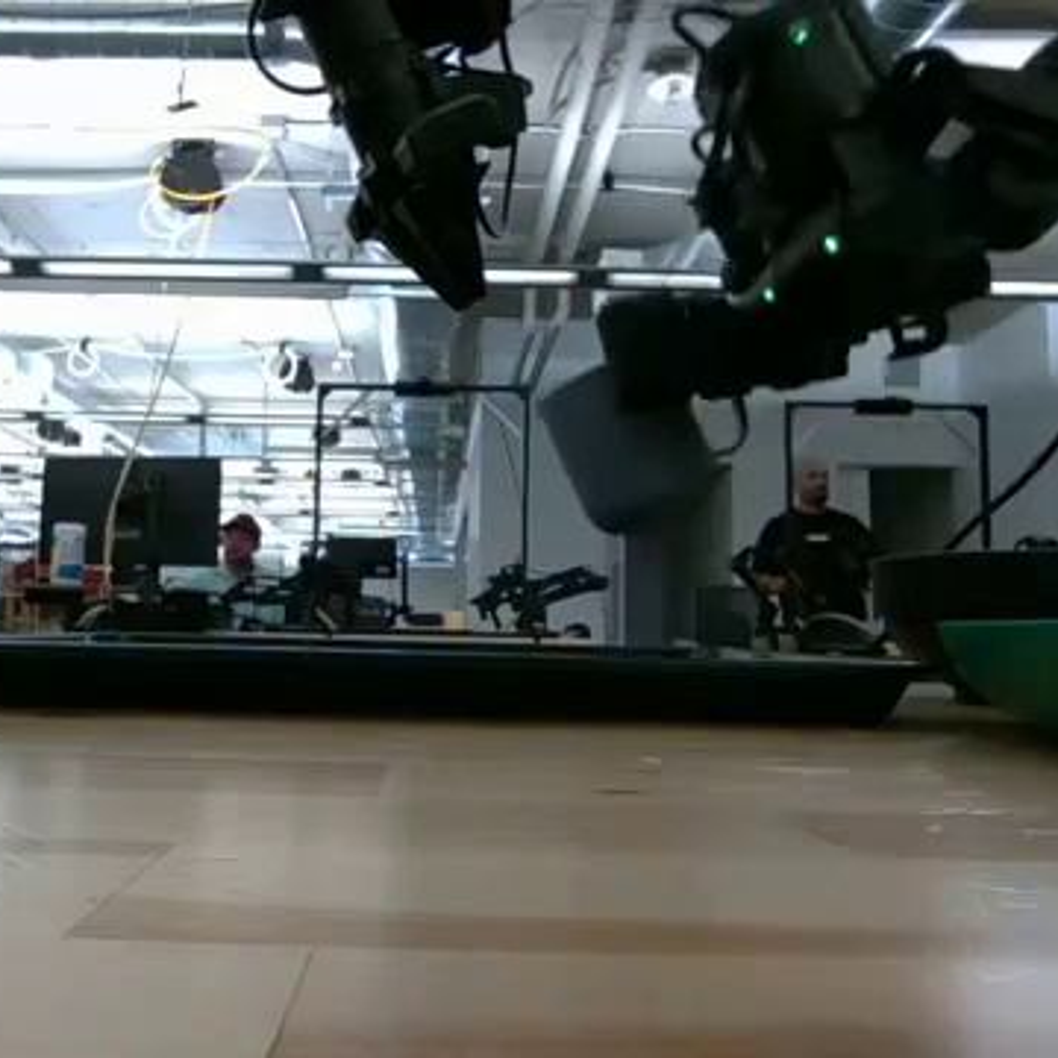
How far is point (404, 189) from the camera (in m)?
0.62
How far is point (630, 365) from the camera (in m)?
0.49
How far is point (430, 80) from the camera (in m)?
0.57
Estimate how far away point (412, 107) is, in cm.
57.0
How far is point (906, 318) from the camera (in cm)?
50.1
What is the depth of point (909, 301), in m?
0.39
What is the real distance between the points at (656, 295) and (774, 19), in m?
0.14
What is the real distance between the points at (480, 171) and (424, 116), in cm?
6.2
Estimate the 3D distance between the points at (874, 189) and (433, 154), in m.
0.22
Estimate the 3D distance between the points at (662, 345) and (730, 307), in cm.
5.2
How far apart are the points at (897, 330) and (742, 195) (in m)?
0.11
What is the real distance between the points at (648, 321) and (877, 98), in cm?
13.9
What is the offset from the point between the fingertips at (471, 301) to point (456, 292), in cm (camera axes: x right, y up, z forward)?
-0.9, 0.9, 1.3
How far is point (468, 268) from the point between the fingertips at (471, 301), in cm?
3.0
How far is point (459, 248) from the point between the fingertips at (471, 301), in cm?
4.1
